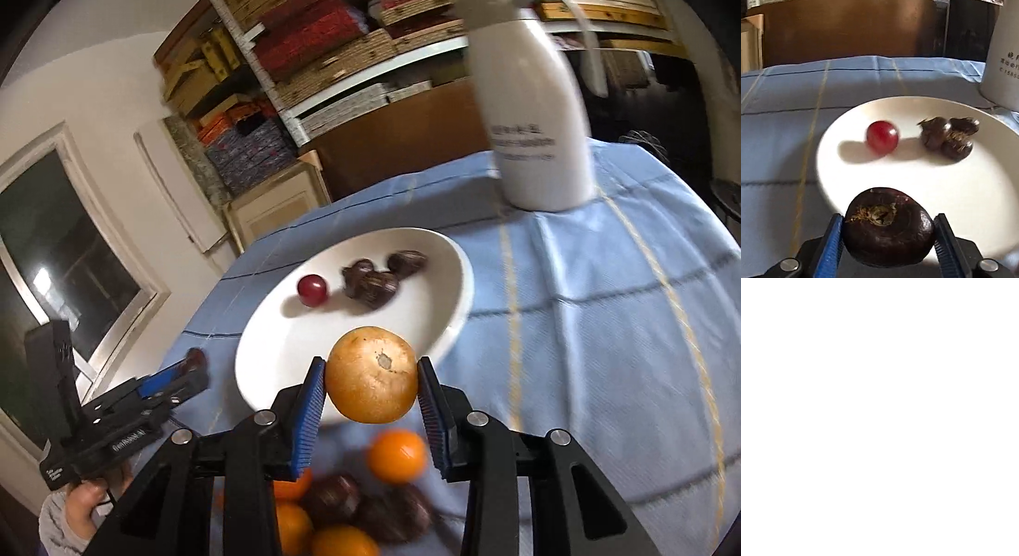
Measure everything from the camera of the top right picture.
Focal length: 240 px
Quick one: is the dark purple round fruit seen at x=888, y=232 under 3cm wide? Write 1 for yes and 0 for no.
0
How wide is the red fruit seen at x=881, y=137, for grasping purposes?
About 3.8cm.
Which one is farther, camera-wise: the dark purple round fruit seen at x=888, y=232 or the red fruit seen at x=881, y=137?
The red fruit.
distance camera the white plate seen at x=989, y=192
About 25.0cm.
